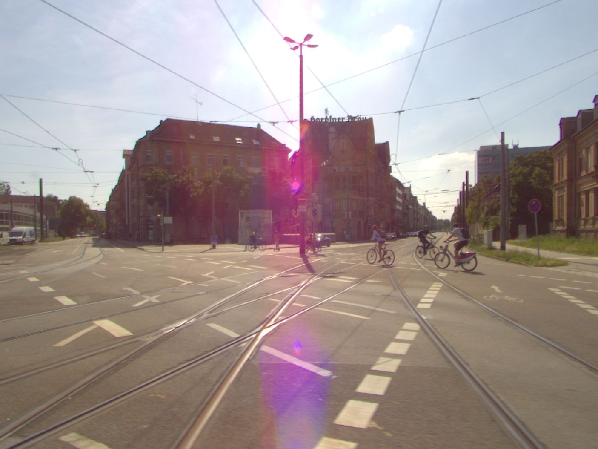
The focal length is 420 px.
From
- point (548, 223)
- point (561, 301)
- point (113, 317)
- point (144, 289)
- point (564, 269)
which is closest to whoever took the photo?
point (113, 317)

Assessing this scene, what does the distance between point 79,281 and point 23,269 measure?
758 cm

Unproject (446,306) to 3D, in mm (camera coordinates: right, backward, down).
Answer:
(2986, -8464, 1605)

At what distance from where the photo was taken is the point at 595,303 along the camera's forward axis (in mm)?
9495

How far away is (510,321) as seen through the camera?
7.11 meters

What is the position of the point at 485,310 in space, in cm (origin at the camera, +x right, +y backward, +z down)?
(361, -812, 161)

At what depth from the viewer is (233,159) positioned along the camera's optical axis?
232ft

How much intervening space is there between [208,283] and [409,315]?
6932 mm

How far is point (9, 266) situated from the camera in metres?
19.6

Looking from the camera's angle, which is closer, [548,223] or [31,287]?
[31,287]

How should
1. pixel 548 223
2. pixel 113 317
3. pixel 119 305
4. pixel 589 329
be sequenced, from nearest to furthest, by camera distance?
pixel 589 329 → pixel 113 317 → pixel 119 305 → pixel 548 223

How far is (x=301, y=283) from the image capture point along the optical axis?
1250 centimetres

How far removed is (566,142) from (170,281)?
47.7 metres

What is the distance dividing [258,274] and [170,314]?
7.65 m

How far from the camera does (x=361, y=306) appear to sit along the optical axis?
838cm

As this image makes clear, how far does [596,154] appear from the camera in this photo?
3995 centimetres

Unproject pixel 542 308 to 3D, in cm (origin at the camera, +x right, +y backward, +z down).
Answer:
(490, -845, 163)

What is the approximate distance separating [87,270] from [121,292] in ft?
25.2

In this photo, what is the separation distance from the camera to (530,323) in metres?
6.98

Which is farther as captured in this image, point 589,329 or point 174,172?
point 174,172

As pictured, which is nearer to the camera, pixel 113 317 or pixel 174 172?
pixel 113 317

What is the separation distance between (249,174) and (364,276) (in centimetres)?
5919

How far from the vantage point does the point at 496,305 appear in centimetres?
878
